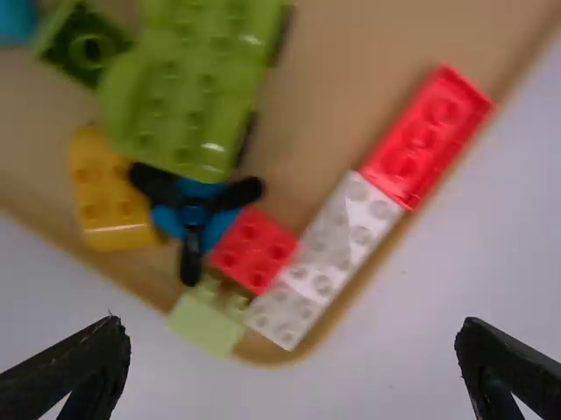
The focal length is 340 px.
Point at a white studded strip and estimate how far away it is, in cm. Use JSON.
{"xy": [320, 253], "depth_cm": 16.9}
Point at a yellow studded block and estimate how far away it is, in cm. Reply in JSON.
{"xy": [109, 197], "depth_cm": 15.1}
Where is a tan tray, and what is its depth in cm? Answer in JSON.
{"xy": [516, 53], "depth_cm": 17.0}
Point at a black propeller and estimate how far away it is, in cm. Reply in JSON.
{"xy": [193, 215], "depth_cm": 14.9}
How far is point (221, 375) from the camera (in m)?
0.193
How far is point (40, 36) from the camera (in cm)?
13.3
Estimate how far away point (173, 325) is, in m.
0.164
